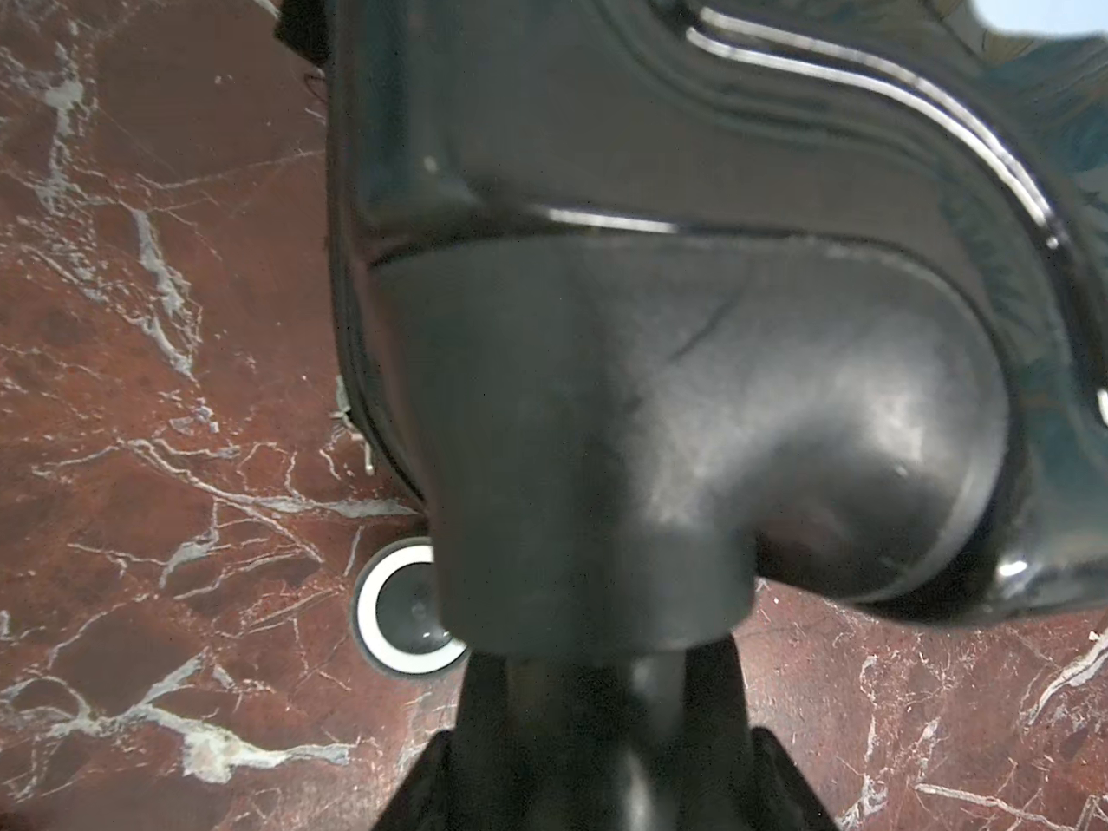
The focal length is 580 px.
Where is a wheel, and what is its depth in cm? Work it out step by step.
Pixel: (408, 645)
Endpoints: (380, 551), (421, 676)
Size in the image = √((421 - 380)² + (676 - 551)²) = 132 px
Physical size ≈ 5.6 cm
Distance from the camera = focal length · physical size / size in the image = 580 · 5.6 / 132 = 24.6 cm
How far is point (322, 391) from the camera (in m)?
0.263
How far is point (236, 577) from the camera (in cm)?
25.2
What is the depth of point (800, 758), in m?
0.336
